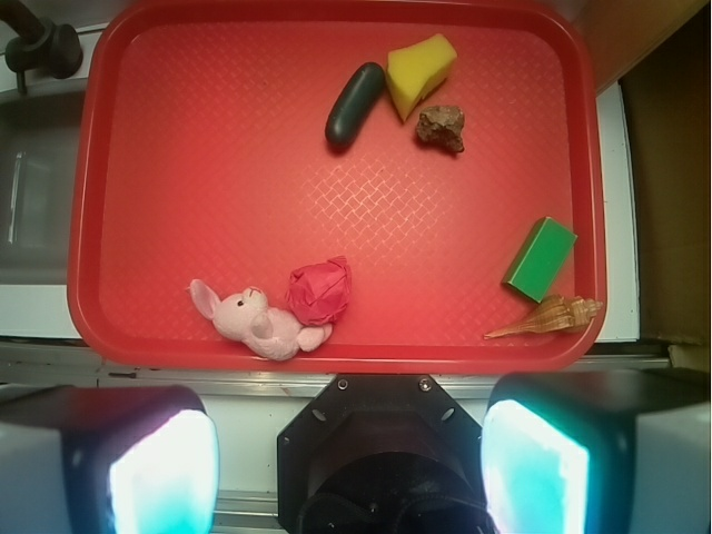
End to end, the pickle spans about 7 centimeters.
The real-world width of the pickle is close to 3 centimeters.
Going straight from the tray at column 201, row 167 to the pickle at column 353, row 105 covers 13 centimeters.
